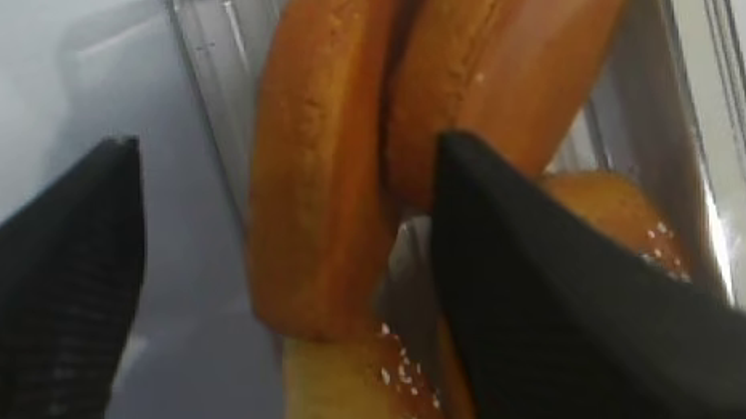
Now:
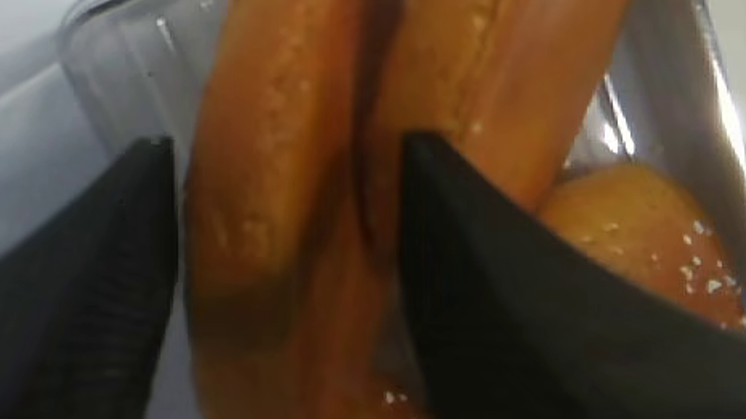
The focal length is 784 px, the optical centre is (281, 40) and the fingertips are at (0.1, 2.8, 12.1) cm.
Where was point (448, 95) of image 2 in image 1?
[460, 46]
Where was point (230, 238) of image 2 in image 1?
[292, 117]
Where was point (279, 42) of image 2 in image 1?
out of view
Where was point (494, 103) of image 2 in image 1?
[497, 63]
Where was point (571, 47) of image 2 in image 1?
[562, 45]
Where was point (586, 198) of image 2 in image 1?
[568, 190]
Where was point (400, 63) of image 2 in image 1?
[426, 20]
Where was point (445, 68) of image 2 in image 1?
[460, 25]
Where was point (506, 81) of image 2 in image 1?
[508, 48]
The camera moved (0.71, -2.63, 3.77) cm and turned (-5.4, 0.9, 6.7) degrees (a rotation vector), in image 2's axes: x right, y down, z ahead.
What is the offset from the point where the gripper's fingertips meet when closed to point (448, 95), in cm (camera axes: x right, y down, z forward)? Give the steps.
Same point in image 1: (460, 46)
Lens distortion: small
Without the rotation = (460, 46) rotated by (5.4, -0.9, -6.7) degrees = (443, -48)
Shift in y = -48 - 95 = -143 px
Pixels from centre = -48 - 40 = -88 px
Depth = (focal length * move down - pixels from centre * move ahead) / shift = (784 * (-2.63) - (-88) * 3.77) / (-143) = (-2061.92 - (-331.76)) / (-143) = -1730.16 / (-143) = 12.1 cm
Right of the camera = (x - centre x) * depth / focal length = (448 - 281) * 12.1 / 784 = 2.6 cm
Down from the camera = (y - centre y) * depth / focal length = (95 - 40) * 12.1 / 784 = 0.8 cm
From the fingertips = (right, down, depth) - fingertips = (2.6, 0.8, 12.1) - (0.1, 2.8, 12.1) = (2.5, -2.0, 0.0) cm
Between the fingers? no
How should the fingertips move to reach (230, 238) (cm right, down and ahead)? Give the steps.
Same point in image 1: (292, 117)
Lens distortion: small
Without the rotation = (292, 117) rotated by (5.4, -0.9, -6.7) degrees = (284, 42)
Shift in y = 42 - 238 = -196 px
Pixels from centre = 42 - 40 = 2 px
Depth = (focal length * move down - pixels from centre * move ahead) / shift = (784 * (-2.63) - 2 * 3.77) / (-196) = (-2061.92 - 7.54) / (-196) = -2069.46 / (-196) = 10.6 cm
Right of the camera = (x - centre x) * depth / focal length = (230 - 281) * 10.6 / 784 = -0.7 cm
Down from the camera = (y - centre y) * depth / focal length = (238 - 40) * 10.6 / 784 = 2.7 cm
From the fingertips = (right, down, depth) - fingertips = (-0.7, 2.7, 10.6) - (0.1, 2.8, 12.1) = (-0.8, -0.1, -1.5) cm
Between the fingers? yes
